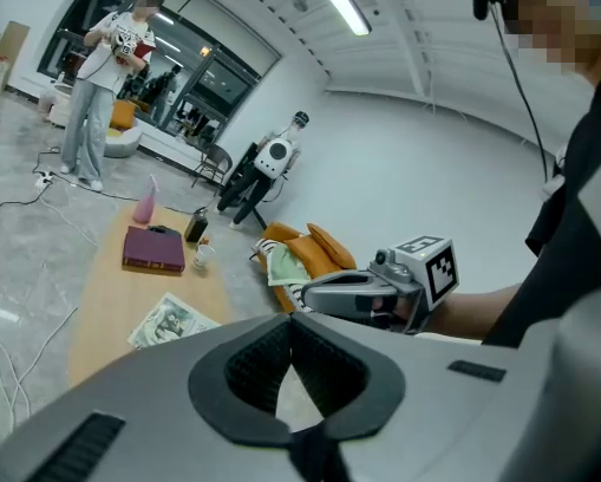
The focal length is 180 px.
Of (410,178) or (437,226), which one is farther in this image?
(410,178)

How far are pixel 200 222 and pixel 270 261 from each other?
828mm

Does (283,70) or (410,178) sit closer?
(410,178)

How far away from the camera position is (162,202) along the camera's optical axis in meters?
1.54

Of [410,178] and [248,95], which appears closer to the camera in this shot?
[410,178]

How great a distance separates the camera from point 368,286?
0.648 feet

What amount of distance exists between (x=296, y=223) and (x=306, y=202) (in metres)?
0.32

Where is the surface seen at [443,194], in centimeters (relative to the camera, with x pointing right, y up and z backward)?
(131.9, 40.8, -138.0)

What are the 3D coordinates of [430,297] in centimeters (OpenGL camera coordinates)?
(14.8, -6.5, -17.7)

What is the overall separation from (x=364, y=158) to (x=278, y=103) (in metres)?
1.84

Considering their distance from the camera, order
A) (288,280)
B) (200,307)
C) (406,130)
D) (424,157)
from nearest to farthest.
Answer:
(200,307), (288,280), (424,157), (406,130)

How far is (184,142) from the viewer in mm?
2319

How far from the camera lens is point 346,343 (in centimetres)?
7.3

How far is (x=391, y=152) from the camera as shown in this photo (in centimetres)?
179.1

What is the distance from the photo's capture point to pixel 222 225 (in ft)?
6.84

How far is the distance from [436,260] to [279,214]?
2.62 meters

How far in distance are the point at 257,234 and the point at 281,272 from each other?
4.263 ft

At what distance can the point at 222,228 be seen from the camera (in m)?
2.02

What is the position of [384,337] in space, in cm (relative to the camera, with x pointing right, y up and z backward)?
(3.8, -4.3, -7.2)

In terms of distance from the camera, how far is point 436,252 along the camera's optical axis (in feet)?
0.58

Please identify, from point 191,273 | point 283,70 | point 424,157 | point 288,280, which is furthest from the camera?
point 283,70

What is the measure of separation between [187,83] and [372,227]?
337.0 cm

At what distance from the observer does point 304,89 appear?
2.55 metres
